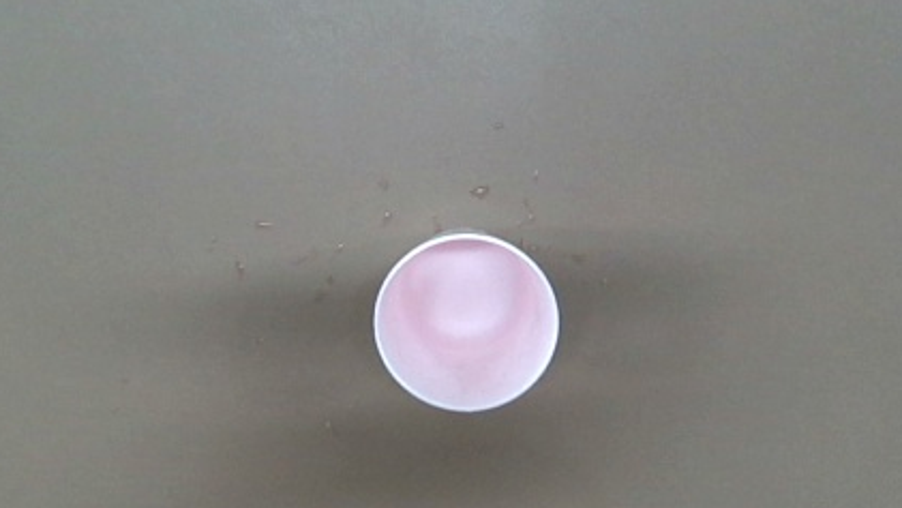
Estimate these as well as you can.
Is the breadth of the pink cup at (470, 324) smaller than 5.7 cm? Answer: No
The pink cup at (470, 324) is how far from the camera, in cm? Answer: That's 41.5 cm.
